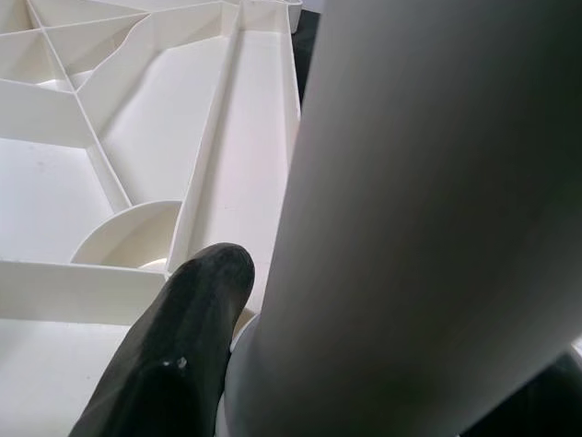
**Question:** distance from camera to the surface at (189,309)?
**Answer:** about 66 millimeters

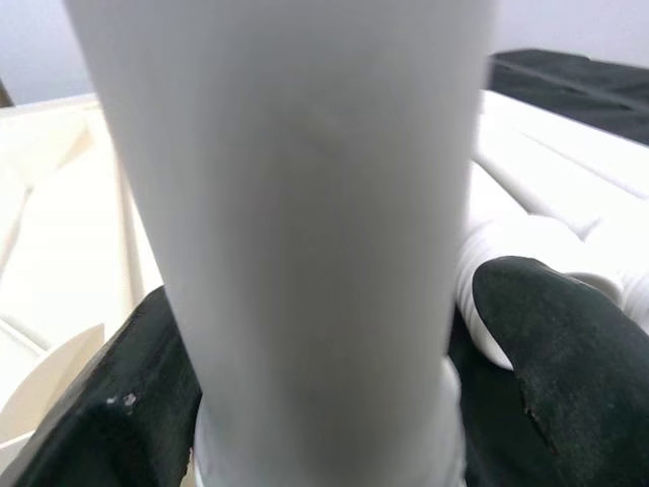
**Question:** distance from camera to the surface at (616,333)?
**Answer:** about 63 millimeters

